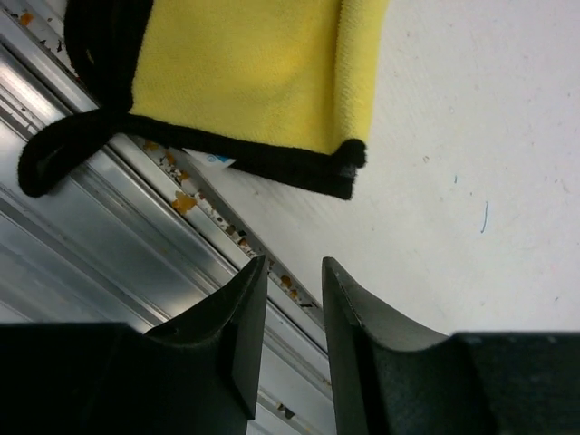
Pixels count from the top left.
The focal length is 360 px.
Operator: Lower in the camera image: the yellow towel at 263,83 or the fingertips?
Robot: The fingertips are lower in the camera image.
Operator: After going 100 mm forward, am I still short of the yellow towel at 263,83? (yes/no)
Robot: No
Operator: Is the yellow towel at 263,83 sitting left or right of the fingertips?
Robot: Left, as far as I can tell.
